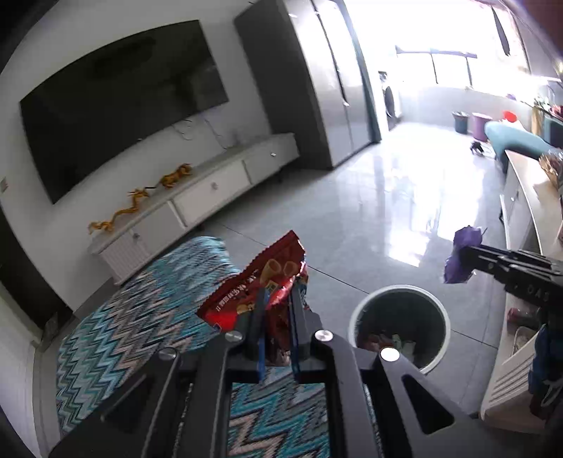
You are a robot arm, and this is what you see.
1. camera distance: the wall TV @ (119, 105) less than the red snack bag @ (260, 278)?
No
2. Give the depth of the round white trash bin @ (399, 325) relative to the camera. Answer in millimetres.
That's 497 mm.
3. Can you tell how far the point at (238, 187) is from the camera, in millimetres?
It's roughly 1561 mm from the lens.
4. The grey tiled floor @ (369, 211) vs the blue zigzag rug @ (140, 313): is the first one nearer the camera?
No
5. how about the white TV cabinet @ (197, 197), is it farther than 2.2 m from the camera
No
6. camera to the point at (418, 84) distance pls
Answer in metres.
Close to 2.171 m.
